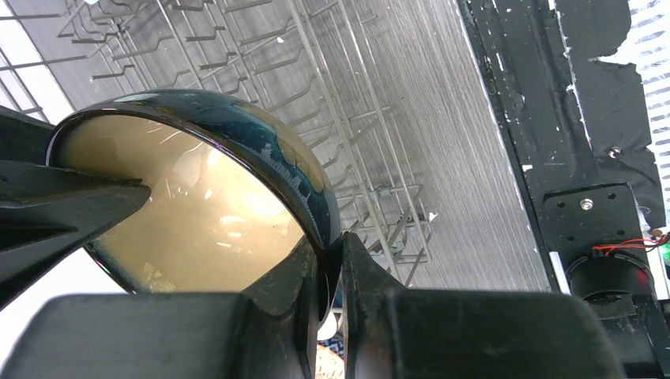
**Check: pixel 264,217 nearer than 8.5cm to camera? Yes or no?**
No

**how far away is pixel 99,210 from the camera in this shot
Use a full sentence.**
Along the camera's viewing axis, pixel 99,210 is 14.5cm out.

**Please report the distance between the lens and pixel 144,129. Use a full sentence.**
The camera's distance to pixel 144,129 comes out to 14.3cm.

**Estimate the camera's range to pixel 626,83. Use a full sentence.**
The camera is separated from pixel 626,83 by 27.9cm.

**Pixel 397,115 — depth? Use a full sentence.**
Pixel 397,115 sits 38.3cm from the camera.

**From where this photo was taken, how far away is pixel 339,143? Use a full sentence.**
The estimated depth of pixel 339,143 from the camera is 43.3cm.

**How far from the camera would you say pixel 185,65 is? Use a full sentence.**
Relative to the camera, pixel 185,65 sits at a depth of 49.1cm.

